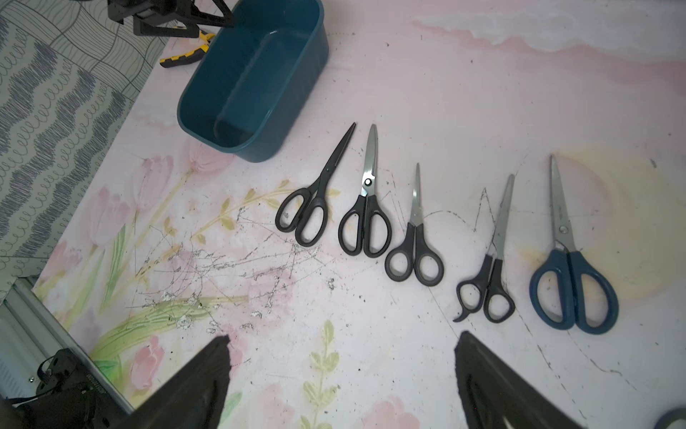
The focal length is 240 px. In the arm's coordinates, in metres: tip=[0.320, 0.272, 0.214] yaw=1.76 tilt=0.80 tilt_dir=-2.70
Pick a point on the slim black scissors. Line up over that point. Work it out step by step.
Slim black scissors: pixel (487, 282)
Going straight down, the gripper lands at: (383, 312)
Offset right in the image ≈ 0.110 m
Offset up in the image ≈ 0.030 m
Image right, in the arm's axes = (cos(yaw), sin(yaw)) = (cos(1.76), sin(1.76)) = (-0.188, 0.982)
Image up, in the arm's axes = (-sin(yaw), cos(yaw)) = (-0.982, -0.188)
Move = offset right × image right + offset up × image up = 0.110 × (-0.188, 0.982) + 0.030 × (-0.982, -0.188) = (-0.050, 0.102) m
New position = tip + move = (0.320, 0.272) + (-0.050, 0.102) = (0.270, 0.374) m
Length of the move = √((-0.050)² + 0.102²) = 0.114 m
Lined up before moving (within 0.02 m)? 0.114 ≥ 0.02, so no
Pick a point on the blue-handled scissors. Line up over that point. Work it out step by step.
Blue-handled scissors: pixel (565, 262)
Going straight down, the gripper lands at: (383, 312)
Offset right in the image ≈ 0.180 m
Offset up in the image ≈ 0.046 m
Image right, in the arm's axes = (cos(yaw), sin(yaw)) = (cos(1.76), sin(1.76)) = (-0.188, 0.982)
Image up, in the arm's axes = (-sin(yaw), cos(yaw)) = (-0.982, -0.188)
Move = offset right × image right + offset up × image up = 0.180 × (-0.188, 0.982) + 0.046 × (-0.982, -0.188) = (-0.079, 0.168) m
New position = tip + move = (0.320, 0.272) + (-0.079, 0.168) = (0.241, 0.440) m
Length of the move = √((-0.079)² + 0.168²) = 0.186 m
Lined up before moving (within 0.02 m)? 0.186 ≥ 0.02, so no
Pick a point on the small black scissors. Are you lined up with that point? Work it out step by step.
Small black scissors: pixel (313, 201)
Going straight down, the gripper lands at: (383, 312)
Offset right in the image ≈ -0.087 m
Offset up in the image ≈ 0.130 m
Image right, in the arm's axes = (cos(yaw), sin(yaw)) = (cos(1.76), sin(1.76)) = (-0.188, 0.982)
Image up, in the arm's axes = (-sin(yaw), cos(yaw)) = (-0.982, -0.188)
Move = offset right × image right + offset up × image up = -0.087 × (-0.188, 0.982) + 0.130 × (-0.982, -0.188) = (-0.111, -0.110) m
New position = tip + move = (0.320, 0.272) + (-0.111, -0.110) = (0.209, 0.162) m
Length of the move = √((-0.111)² + (-0.110)²) = 0.156 m
Lined up (within 0.02 m)? 0.156 ≥ 0.02, so no
